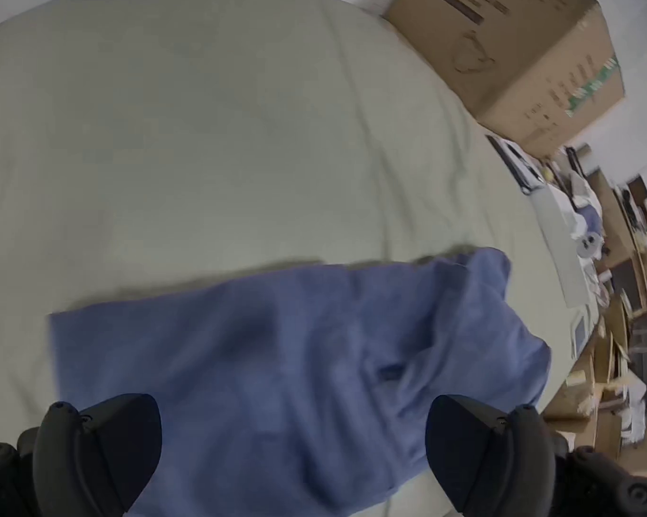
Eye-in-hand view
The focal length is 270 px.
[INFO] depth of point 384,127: 331 millimetres
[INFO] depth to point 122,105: 192 millimetres
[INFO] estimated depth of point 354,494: 143 millimetres
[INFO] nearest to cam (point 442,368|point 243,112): point 442,368
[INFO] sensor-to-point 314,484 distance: 142 millimetres
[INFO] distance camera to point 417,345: 215 millimetres
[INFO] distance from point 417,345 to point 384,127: 274 millimetres
